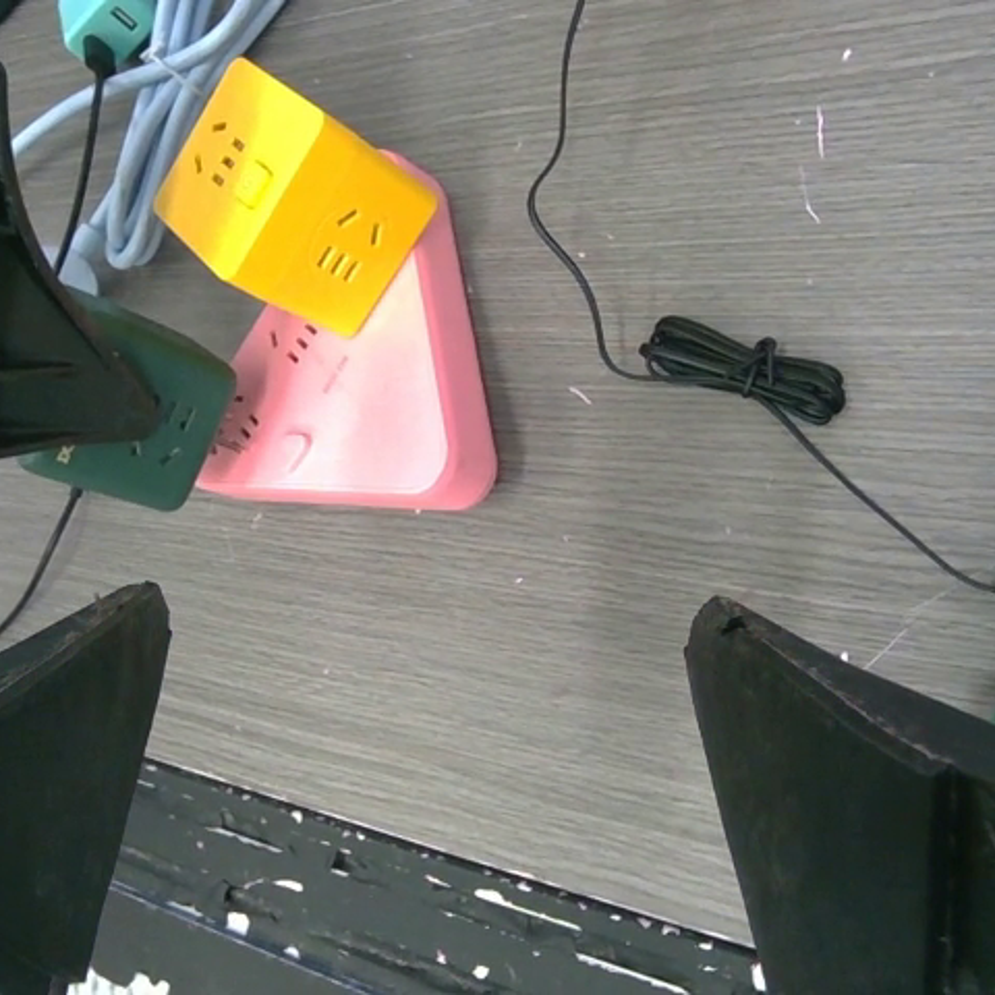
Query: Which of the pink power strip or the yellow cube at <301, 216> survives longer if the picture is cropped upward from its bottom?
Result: the yellow cube
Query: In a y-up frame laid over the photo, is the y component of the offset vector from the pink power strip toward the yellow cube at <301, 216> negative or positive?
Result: positive
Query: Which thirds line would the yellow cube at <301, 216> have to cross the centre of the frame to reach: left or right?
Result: right
